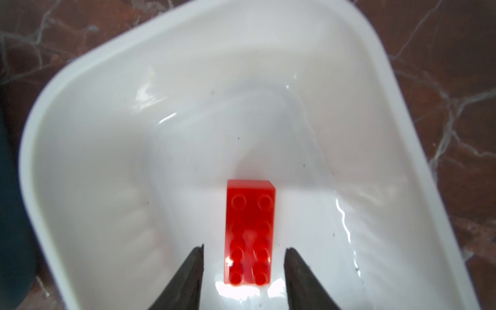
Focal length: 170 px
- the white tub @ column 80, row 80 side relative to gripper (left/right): left
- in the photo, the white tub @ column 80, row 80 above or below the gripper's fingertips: above
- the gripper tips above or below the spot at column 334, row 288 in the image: above
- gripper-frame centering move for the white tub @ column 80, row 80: 0.069 meters to the left, 0.081 meters up
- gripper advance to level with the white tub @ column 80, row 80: 0.022 meters
